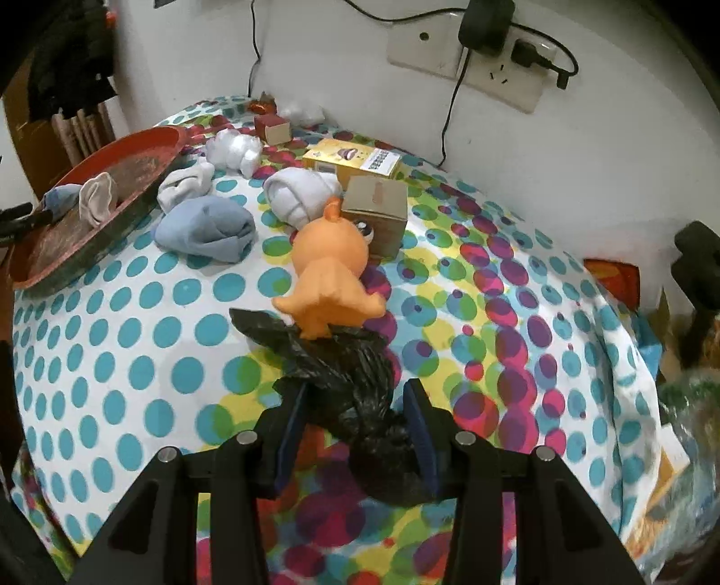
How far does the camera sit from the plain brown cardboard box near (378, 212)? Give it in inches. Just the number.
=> 6.6
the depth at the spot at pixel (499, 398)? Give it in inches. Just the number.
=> 6.0
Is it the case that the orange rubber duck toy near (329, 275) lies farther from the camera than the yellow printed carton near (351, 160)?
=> No
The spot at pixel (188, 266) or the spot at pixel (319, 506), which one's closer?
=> spot at pixel (319, 506)
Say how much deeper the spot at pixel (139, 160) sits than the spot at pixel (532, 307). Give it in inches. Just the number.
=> 3.6
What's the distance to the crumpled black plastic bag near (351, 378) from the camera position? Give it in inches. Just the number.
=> 4.9
